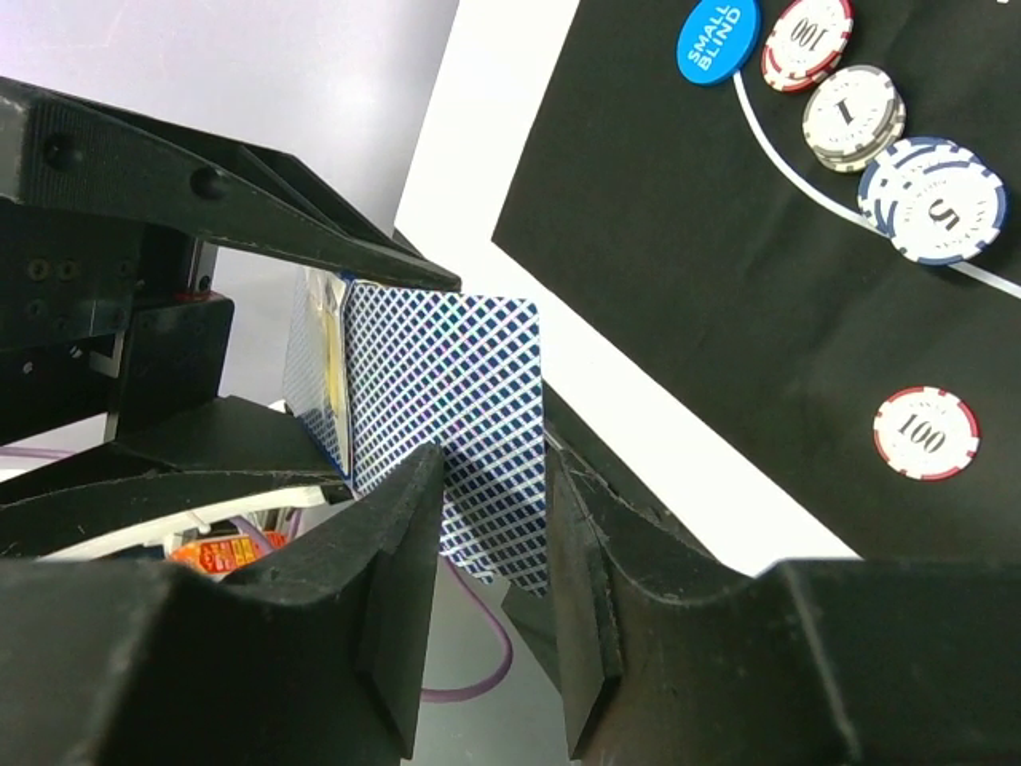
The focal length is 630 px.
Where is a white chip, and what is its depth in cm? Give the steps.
Position in the image: (922, 426)
Endpoints: (926, 386), (926, 479)
Size in pixels = 479 - 386 = 93 px
Actual size ~ 3.9 cm
Distance = focal length * actual size / size in pixels = 630 * 3.9 / 93 = 26.4 cm
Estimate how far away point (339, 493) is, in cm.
20.1
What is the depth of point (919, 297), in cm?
27.1
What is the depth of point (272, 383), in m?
0.747
